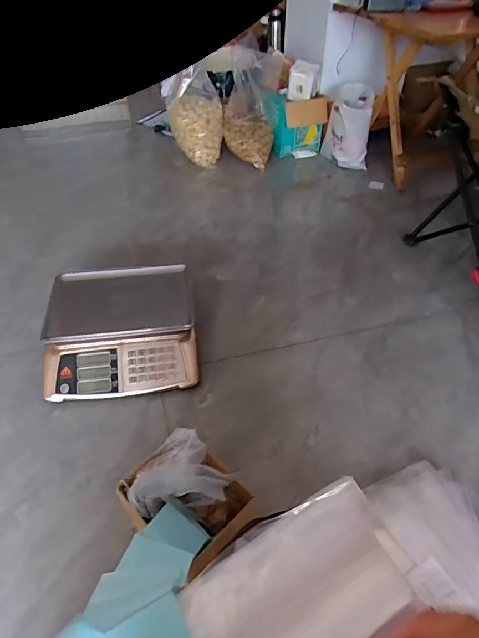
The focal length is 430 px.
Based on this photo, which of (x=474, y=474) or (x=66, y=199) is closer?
(x=474, y=474)

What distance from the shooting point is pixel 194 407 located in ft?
2.991

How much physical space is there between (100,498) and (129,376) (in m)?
0.248

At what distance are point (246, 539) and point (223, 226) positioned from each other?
113.1 cm

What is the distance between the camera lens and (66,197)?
141.7 cm

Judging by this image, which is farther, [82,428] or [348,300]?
[348,300]

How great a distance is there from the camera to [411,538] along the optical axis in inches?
26.11

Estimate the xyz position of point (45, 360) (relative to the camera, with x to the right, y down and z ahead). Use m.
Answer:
(-0.413, 0.089, 0.922)

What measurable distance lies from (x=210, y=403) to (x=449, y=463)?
47.6 centimetres

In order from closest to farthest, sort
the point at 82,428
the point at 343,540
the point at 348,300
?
the point at 343,540
the point at 82,428
the point at 348,300

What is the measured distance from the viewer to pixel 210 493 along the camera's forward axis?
0.630m

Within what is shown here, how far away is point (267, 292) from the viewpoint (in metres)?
1.157

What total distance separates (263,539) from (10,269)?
3.618 ft

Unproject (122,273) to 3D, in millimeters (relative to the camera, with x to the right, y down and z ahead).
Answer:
(-282, -109, 1042)

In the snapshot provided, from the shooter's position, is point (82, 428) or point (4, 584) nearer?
point (4, 584)

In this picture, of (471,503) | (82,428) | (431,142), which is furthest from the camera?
(431,142)

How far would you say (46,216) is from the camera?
1337mm

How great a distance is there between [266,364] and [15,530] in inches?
22.14

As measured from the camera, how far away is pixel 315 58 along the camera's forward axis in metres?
1.645

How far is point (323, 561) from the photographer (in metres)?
0.340

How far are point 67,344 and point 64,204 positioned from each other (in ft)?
2.165

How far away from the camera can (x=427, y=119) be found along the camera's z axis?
179.0cm

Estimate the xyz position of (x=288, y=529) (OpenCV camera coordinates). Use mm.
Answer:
(40, 171, 352)
